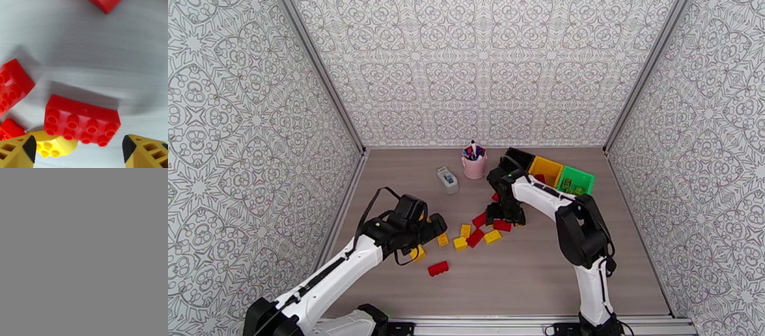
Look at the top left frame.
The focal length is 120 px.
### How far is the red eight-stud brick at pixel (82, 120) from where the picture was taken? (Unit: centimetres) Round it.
Somewhere near 9 centimetres.

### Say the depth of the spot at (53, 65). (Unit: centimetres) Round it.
Maybe 9 centimetres.

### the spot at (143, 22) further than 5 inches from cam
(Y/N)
N.

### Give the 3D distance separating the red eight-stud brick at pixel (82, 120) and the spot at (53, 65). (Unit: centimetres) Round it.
They're about 5 centimetres apart.

